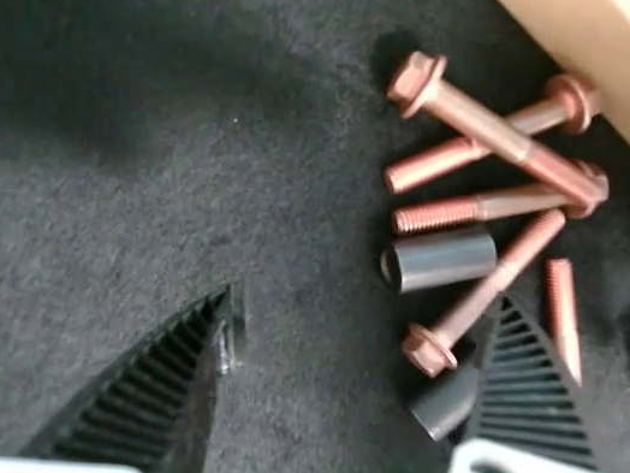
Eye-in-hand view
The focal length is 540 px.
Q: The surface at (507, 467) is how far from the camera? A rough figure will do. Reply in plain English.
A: The range from the camera to the surface at (507, 467) is 3 inches.
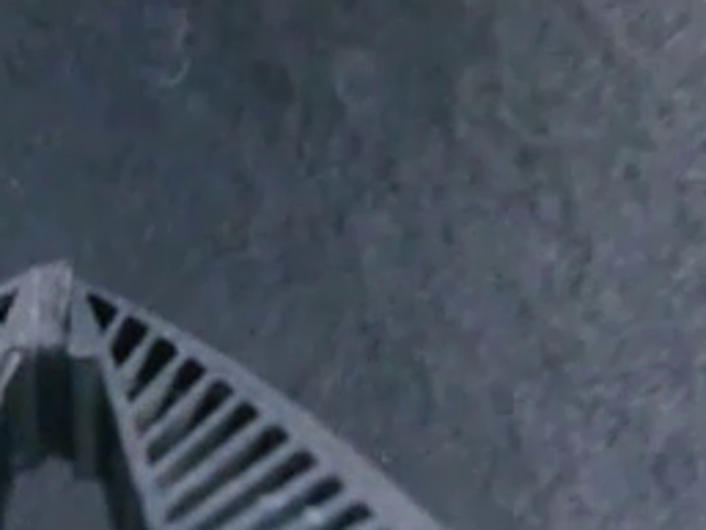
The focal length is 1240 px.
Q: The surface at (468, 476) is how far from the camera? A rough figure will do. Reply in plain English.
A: The range from the camera to the surface at (468, 476) is 7 inches.
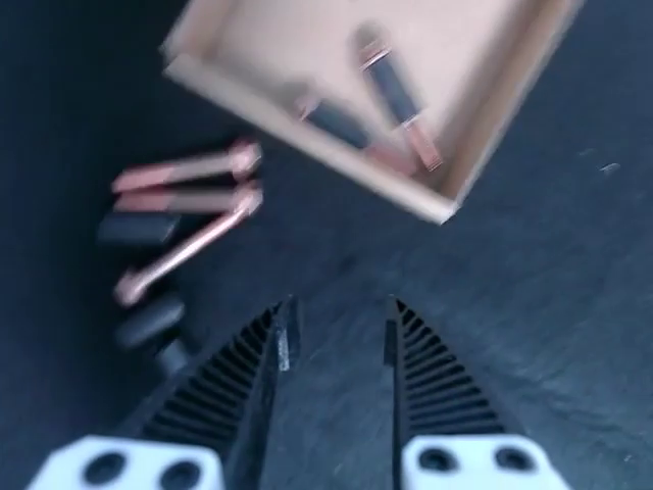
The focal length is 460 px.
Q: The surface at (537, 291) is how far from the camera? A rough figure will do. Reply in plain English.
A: The range from the camera to the surface at (537, 291) is 11 inches.
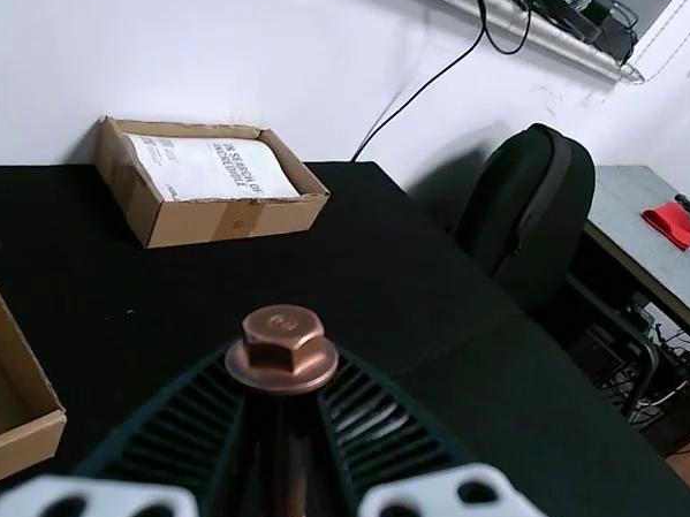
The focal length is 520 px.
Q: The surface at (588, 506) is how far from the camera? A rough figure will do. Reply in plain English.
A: The range from the camera to the surface at (588, 506) is 17 inches.
